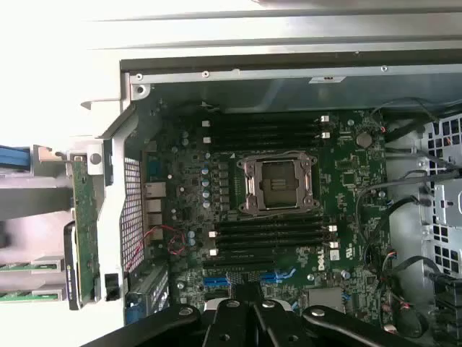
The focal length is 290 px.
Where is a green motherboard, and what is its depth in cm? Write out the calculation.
Location: (300, 246)
Opposite edges: (162, 216), (354, 216)
Size in pixels = 354 − 162 = 192 px
Actual size ≈ 24.4 cm
Depth = focal length × actual size / size in pixels = 290 × 24.4 / 192 = 36.9 cm
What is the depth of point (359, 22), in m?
0.389
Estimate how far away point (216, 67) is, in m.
0.215
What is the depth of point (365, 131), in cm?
36.7
